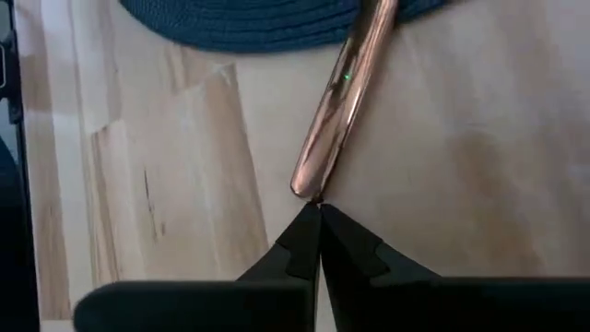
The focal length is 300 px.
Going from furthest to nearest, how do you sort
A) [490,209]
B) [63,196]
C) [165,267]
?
[63,196] → [165,267] → [490,209]

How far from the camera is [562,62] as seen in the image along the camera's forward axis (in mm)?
79

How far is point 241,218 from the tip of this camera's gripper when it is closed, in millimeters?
41

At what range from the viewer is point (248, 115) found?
132mm

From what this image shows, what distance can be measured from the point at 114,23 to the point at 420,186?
0.205 meters

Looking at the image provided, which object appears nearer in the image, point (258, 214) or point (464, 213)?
point (464, 213)

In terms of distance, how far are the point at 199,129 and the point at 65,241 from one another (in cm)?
15.2

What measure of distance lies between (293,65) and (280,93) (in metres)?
0.012

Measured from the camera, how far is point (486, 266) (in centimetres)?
8.6

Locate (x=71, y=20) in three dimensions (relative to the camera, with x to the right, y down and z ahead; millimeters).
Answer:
(-164, -108, 219)

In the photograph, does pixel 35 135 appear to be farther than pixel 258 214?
Yes

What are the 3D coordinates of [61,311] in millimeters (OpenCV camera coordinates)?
(-165, 103, 211)

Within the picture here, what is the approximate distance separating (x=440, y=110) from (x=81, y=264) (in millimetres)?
233

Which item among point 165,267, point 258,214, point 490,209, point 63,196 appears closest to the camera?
point 490,209

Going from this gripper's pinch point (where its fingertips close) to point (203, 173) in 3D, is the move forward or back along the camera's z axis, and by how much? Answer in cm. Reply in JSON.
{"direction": "forward", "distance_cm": 3.7}

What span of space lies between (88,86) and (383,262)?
0.739ft

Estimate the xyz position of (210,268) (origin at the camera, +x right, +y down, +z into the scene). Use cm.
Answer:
(-3.9, 4.8, 14.1)

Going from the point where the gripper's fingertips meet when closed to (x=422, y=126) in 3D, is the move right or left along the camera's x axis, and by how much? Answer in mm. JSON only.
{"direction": "right", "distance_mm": 31}

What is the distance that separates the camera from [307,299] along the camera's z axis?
35mm

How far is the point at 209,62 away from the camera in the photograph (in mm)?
145

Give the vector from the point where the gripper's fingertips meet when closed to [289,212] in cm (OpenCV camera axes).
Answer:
(-1.2, 0.0, 1.1)

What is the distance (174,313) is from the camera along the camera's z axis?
3.5cm

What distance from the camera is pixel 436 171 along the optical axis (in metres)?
0.094

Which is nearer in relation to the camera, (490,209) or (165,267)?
(490,209)

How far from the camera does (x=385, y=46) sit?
0.339 ft

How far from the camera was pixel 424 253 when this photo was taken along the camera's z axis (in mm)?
95

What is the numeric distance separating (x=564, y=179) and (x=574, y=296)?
6.0cm
